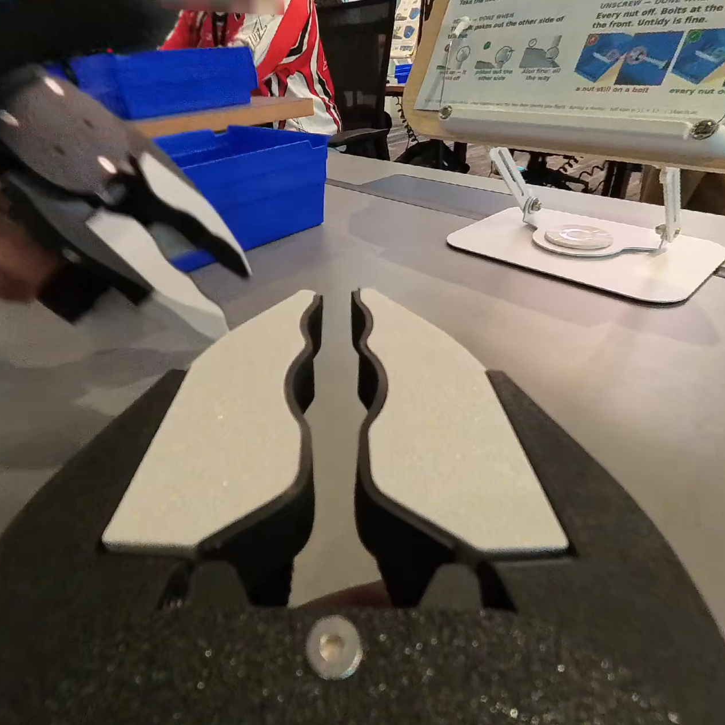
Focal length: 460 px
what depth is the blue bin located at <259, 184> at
46.5cm
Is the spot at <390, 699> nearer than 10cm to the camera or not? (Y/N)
Y
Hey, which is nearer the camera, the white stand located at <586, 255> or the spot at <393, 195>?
The white stand located at <586, 255>
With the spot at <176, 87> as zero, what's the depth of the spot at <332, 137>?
57.3cm
